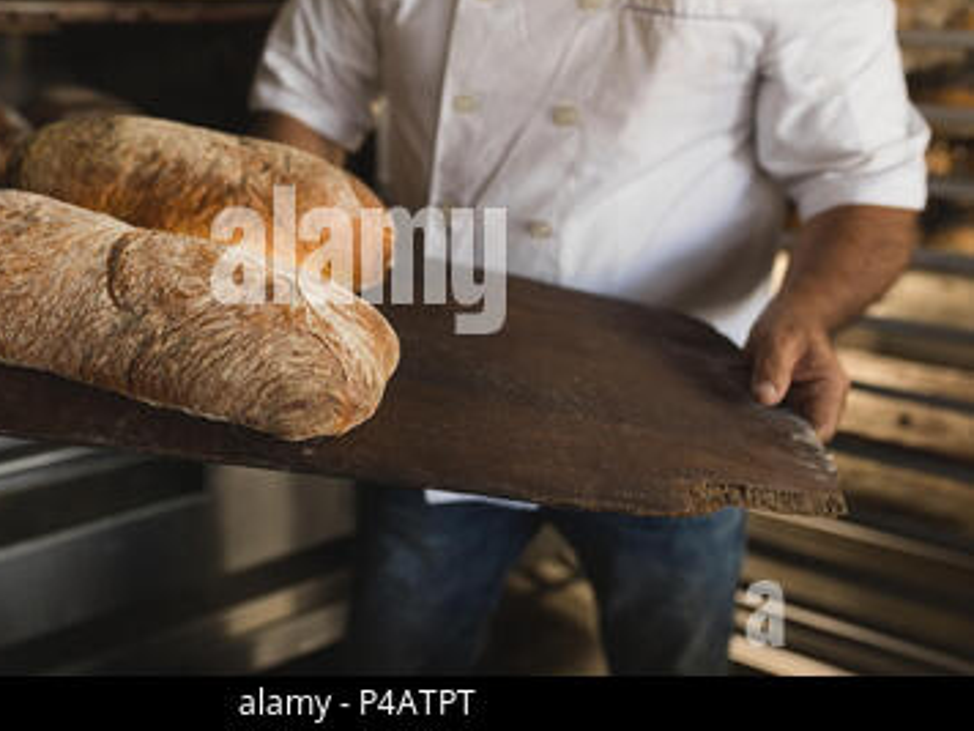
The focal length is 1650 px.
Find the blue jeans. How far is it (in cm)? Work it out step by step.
Pixel: (480, 548)
Opposite edges: (357, 579), (734, 587)
Size in the image = √((734 - 357)² + (587 - 579)²) = 377 px
True size ≈ 33.8 cm
Distance from the camera = focal length · true size / size in the image = 1650 · 33.8 / 377 = 147.9 cm
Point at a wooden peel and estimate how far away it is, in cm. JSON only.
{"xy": [425, 428], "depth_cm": 110.9}
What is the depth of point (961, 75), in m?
1.701
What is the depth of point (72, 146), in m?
1.315
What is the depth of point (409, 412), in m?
1.127
